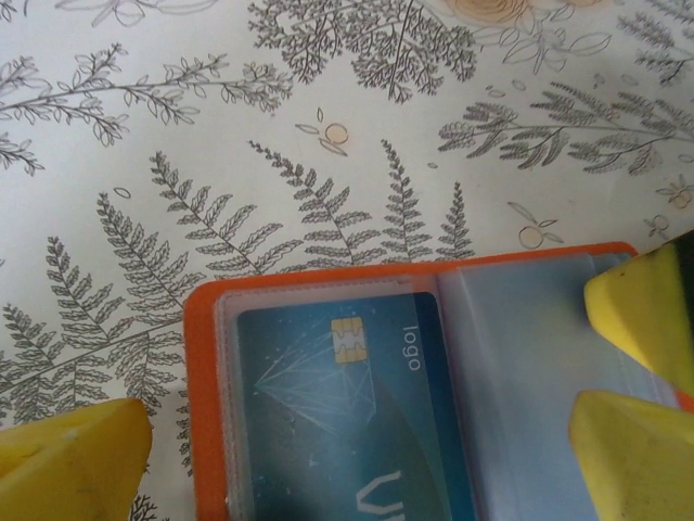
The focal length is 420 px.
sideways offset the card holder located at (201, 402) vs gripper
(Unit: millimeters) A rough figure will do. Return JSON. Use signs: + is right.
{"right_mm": -38}
